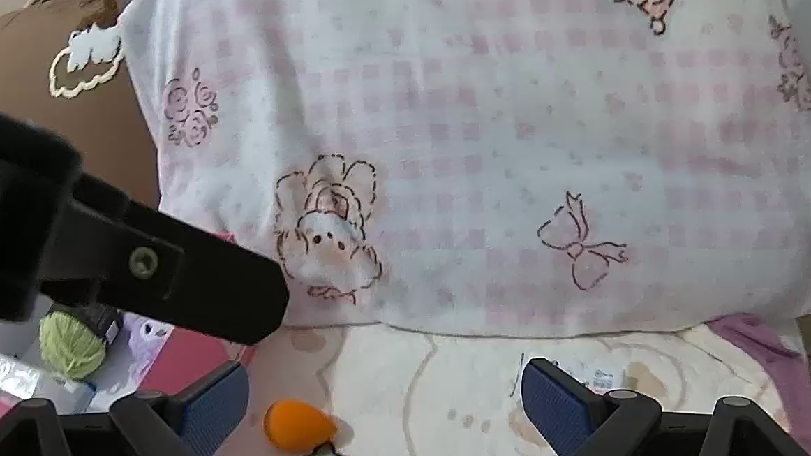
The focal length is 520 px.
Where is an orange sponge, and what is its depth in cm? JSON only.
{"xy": [298, 427], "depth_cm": 36.1}
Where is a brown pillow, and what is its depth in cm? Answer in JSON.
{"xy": [7, 64], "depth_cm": 59.4}
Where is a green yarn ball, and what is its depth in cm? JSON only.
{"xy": [72, 351], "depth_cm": 41.1}
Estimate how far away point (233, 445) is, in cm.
38.4
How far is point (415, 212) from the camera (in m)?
0.424
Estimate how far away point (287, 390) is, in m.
0.420
